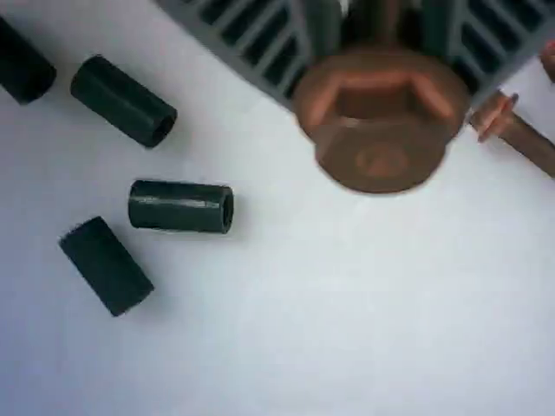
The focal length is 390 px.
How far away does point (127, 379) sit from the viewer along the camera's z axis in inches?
11.31

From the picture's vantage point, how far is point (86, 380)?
0.284 m

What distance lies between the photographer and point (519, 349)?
316mm

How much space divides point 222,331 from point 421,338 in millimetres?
154

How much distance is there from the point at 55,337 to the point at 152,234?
0.099 metres

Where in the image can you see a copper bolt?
(377,117)

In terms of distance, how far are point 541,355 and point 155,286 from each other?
311 millimetres

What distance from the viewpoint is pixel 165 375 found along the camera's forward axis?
11.41 inches

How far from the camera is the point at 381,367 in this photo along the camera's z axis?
0.999 feet

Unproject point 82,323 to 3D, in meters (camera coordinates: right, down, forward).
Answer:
(-0.134, 0.087, 0.286)

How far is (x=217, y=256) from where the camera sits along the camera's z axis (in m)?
0.299

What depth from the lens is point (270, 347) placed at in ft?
0.977

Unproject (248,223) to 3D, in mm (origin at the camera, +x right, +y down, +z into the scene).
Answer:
(-15, 16, 302)

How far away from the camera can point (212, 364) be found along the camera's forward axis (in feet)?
0.963

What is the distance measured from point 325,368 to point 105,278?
17.3 cm
